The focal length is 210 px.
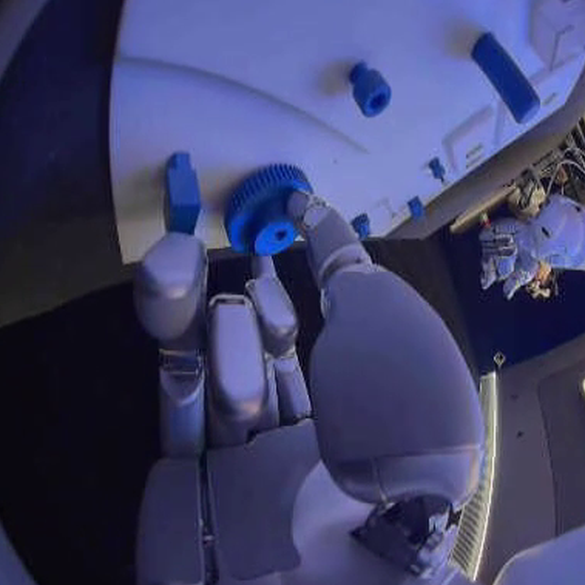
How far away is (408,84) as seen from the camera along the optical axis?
74 millimetres

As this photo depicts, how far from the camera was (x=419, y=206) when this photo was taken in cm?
24.0

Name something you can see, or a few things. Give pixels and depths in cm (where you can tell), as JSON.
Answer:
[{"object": "small blue block", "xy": [182, 190], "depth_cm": 7.4}, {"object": "gear", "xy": [264, 209]}]

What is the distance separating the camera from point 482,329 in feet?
6.173

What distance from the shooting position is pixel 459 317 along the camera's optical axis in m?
1.863

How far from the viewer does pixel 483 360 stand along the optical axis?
187.7 cm

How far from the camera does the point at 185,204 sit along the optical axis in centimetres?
7.2

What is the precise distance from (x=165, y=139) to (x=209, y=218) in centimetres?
6.0

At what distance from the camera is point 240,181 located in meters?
0.113

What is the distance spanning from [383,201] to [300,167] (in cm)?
14.2

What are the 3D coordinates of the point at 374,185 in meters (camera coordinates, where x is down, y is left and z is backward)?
(-0.082, -0.076, -0.176)

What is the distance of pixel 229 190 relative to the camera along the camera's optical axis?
11.5 cm

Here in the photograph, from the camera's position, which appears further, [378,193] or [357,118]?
[378,193]

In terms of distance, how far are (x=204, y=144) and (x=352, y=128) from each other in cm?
7.1

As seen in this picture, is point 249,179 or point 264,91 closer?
point 264,91

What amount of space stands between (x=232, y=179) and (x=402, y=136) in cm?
11.5

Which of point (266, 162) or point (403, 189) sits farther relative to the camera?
point (403, 189)

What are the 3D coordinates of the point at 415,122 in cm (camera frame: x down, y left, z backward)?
(-9.3, -8.0, -10.5)
